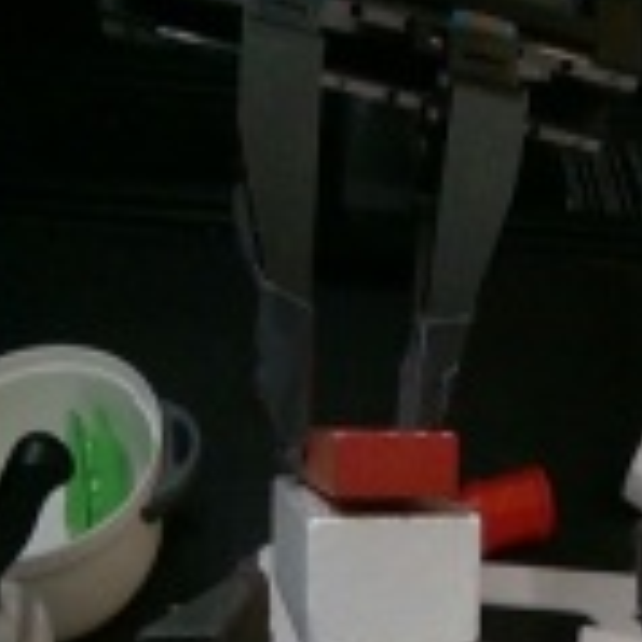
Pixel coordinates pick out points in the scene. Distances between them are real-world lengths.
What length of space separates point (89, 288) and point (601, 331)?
36.7 centimetres

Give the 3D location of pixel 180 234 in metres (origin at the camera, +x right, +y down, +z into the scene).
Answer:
(-0.104, -0.047, 0.671)

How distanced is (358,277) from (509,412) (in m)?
0.148

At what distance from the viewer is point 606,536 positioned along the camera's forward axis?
47.9 cm

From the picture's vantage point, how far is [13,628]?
0.937 feet

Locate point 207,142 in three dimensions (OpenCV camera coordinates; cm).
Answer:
(-9.4, -11.2, 76.2)

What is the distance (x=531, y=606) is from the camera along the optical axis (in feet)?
1.432

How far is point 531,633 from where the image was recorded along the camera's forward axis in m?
0.425

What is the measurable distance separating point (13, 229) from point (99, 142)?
11.5 centimetres

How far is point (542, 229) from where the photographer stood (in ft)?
2.244

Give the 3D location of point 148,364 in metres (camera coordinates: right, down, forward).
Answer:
(-0.110, 0.022, 0.571)

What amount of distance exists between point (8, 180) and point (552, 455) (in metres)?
0.444

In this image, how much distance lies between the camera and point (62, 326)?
1.949ft

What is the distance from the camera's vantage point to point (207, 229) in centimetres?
67.5

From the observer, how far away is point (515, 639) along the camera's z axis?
1.388 feet

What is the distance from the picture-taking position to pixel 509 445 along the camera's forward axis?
530 millimetres
